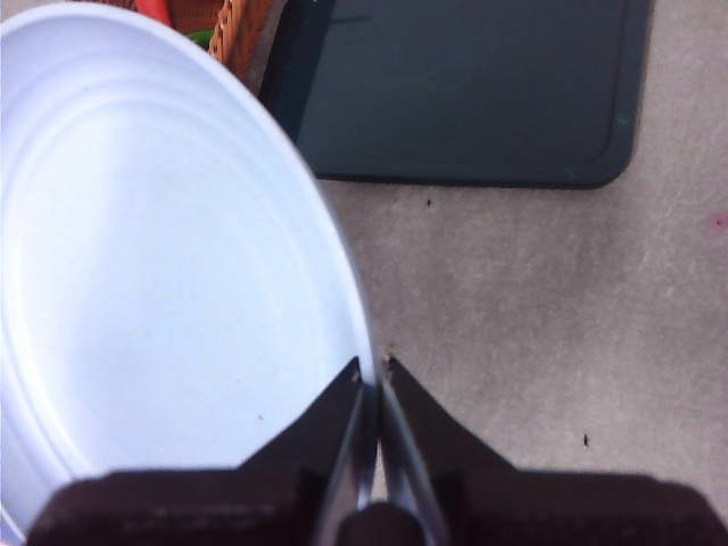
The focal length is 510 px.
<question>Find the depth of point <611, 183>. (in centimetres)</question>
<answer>29.5 cm</answer>
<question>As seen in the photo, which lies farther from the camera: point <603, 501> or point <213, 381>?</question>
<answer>point <213, 381></answer>
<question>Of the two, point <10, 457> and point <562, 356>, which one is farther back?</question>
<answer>point <562, 356></answer>
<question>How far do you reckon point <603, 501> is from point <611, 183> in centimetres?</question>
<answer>27.5 cm</answer>
